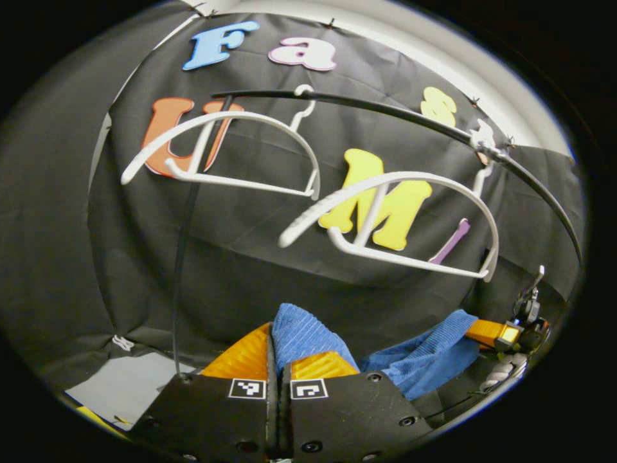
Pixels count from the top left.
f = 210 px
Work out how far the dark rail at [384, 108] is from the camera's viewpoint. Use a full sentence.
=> The camera's distance to the dark rail at [384, 108] comes out to 0.174 metres.
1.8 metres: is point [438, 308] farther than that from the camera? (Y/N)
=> N
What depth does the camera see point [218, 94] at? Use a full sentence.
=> In camera coordinates, point [218, 94] has a depth of 0.254 metres.
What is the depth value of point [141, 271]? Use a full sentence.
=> Measured from the camera, point [141, 271] is 0.530 metres away.
